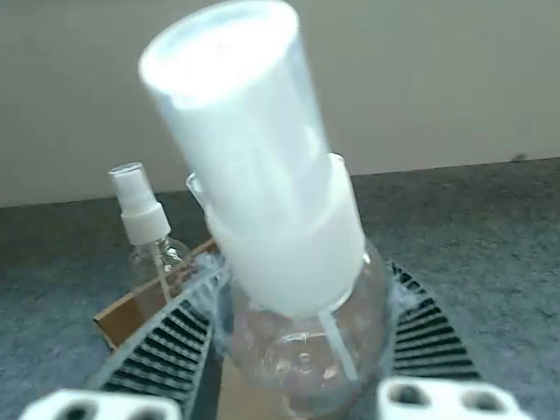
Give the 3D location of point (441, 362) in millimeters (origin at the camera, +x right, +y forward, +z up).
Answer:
(33, 88, -31)

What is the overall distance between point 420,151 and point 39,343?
1.326ft

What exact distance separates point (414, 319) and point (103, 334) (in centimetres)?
25.5

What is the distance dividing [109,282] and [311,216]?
0.35 meters

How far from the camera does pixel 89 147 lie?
1.575 ft

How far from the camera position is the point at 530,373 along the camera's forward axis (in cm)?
25.7

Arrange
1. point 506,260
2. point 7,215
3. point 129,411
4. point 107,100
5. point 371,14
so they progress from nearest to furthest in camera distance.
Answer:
point 129,411 < point 506,260 < point 371,14 < point 107,100 < point 7,215

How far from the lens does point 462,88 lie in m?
0.42

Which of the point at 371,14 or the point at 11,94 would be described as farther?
the point at 11,94

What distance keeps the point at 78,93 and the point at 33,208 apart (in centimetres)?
17.5

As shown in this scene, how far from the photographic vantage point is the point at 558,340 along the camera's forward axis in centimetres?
27.2

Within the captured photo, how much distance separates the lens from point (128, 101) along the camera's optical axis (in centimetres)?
44.8

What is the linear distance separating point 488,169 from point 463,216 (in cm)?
8.8

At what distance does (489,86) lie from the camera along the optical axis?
42.3cm

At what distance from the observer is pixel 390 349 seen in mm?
94

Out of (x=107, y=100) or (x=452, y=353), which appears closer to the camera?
(x=452, y=353)

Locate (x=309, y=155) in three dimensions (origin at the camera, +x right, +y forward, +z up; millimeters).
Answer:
(5, 76, 10)

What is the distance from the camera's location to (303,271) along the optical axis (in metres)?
0.09

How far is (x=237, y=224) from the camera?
0.263ft

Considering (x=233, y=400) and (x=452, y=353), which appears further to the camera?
(x=233, y=400)

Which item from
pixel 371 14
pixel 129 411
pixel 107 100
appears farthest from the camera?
pixel 107 100

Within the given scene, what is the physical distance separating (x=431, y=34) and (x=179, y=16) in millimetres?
237

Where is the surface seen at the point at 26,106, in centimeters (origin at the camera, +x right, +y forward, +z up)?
(-27.3, 45.6, 11.1)
